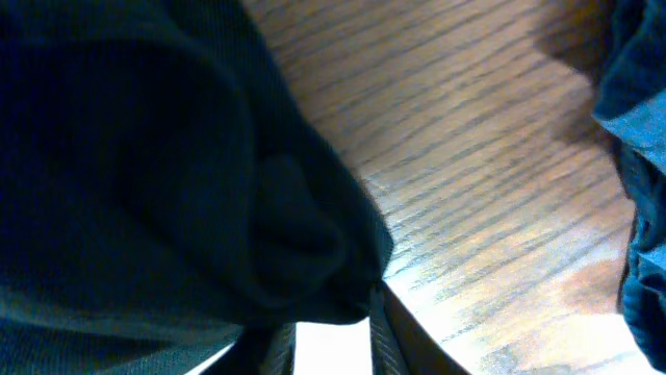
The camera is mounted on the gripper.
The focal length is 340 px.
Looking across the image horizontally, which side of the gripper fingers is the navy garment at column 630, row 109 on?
Right
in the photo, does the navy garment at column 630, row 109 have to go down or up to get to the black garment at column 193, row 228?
Down
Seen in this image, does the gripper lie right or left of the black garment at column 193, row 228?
Right
